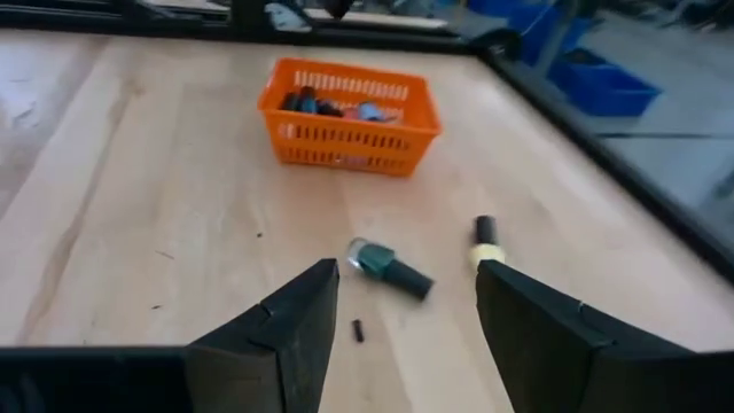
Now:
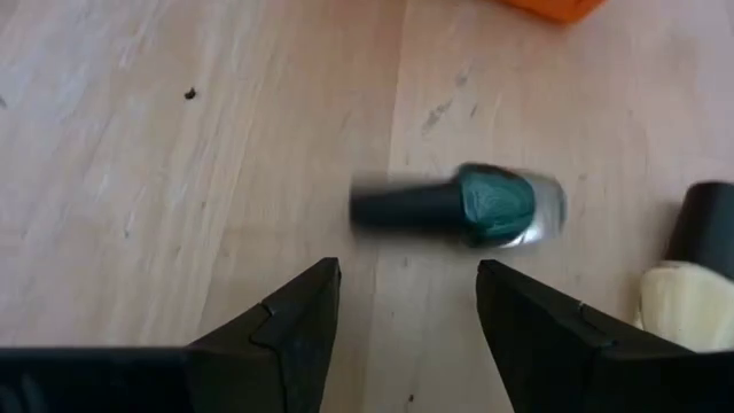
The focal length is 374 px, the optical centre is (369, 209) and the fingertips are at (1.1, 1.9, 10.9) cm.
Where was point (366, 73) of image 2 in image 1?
[332, 212]
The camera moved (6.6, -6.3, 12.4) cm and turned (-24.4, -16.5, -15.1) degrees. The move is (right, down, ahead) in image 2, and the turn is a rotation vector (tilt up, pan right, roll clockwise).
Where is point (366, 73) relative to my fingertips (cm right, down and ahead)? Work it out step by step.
In image 1: (332, 212)
Lens distortion: small
With the camera's turn undone = (332, 212) rotated by (24.4, 16.5, 15.1) degrees = (466, 47)
Disparity in x = 466 − 366 = 100 px
Pixels from centre = 466 − 369 = 97 px
Depth = (focal length × move right − pixels from centre × move ahead) ÷ disparity = (374 × 6.6 − 97 × 12.4) ÷ 100 = (2468.4 − 1202.8) ÷ 100 = 1265.6 ÷ 100 = 12.7 cm
Right of the camera = (x − centre x) × depth ÷ focal length = (366 − 369) × 12.7 ÷ 374 = -0.1 cm
Down from the camera = (y − centre y) × depth ÷ focal length = (73 − 209) × 12.7 ÷ 374 = -4.6 cm
From the fingertips = (right, down, depth) − fingertips = (-0.1, -4.6, 12.7) − (1.1, 1.9, 10.9) = (-1.2, -6.5, 1.8) cm
Would closing now pinch that exact spot? no
